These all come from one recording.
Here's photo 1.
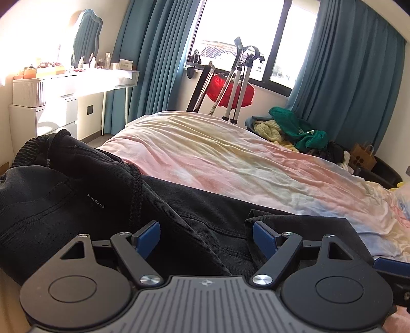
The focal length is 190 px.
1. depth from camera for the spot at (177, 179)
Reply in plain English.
Approximately 0.4 metres.
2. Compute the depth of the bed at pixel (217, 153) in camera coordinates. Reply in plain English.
It's roughly 0.5 metres from the lens.
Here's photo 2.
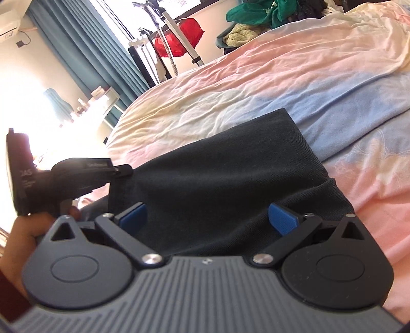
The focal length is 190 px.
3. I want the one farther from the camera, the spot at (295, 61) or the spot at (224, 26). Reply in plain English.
The spot at (224, 26) is further away.
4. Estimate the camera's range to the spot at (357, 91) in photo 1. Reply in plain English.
Depth: 1.4 metres.
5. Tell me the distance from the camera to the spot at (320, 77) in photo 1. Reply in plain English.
1.4 metres.
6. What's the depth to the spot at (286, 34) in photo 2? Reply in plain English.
0.5 metres from the camera.
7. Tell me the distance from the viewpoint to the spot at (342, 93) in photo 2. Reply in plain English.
Approximately 0.3 metres.
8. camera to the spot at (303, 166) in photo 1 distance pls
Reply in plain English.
0.7 metres.
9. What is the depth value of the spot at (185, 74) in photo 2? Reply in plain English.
Looks like 0.6 metres.
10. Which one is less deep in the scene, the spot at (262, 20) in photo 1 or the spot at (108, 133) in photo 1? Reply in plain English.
Should be the spot at (262, 20) in photo 1.
